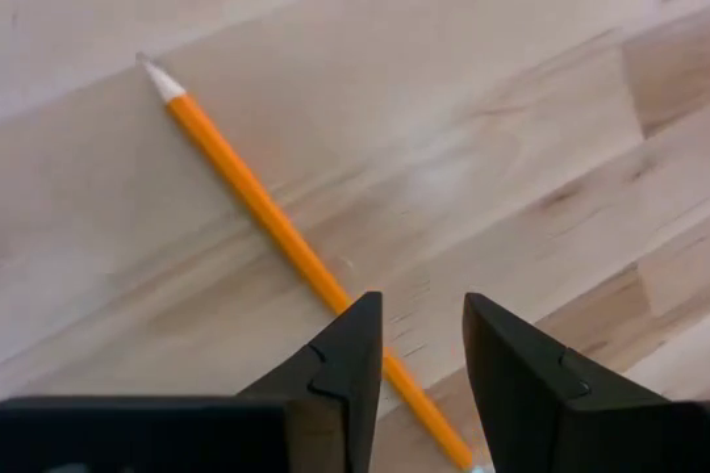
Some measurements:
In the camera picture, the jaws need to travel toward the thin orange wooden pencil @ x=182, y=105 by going up.
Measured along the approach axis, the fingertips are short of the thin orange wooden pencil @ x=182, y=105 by 2.8 cm.
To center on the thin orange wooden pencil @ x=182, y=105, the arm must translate left.
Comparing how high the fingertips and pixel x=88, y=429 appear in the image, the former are higher.
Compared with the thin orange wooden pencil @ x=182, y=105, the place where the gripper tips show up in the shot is lower.
